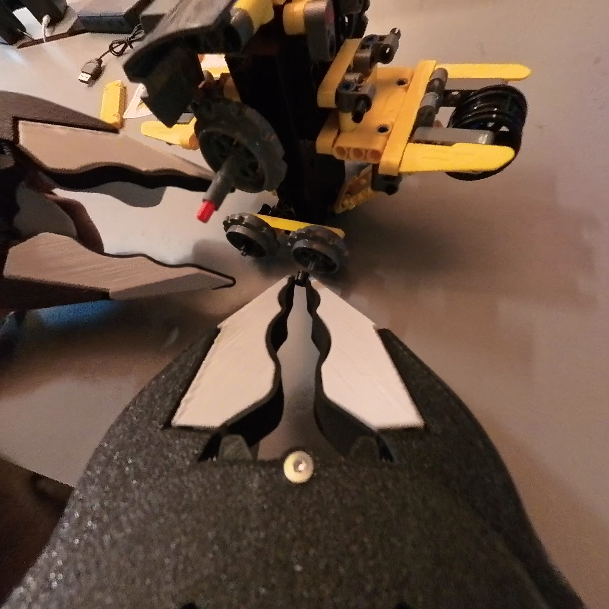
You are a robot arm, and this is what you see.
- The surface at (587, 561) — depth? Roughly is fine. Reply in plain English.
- The surface at (587, 561) sits about 0.10 meters away.
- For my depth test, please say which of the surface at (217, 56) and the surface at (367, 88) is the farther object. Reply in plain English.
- The surface at (217, 56) lies farther out.
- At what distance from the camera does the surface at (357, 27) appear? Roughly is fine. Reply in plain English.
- That's 0.11 meters.
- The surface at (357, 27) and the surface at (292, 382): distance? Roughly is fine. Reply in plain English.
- Around 0.18 meters, point to point.
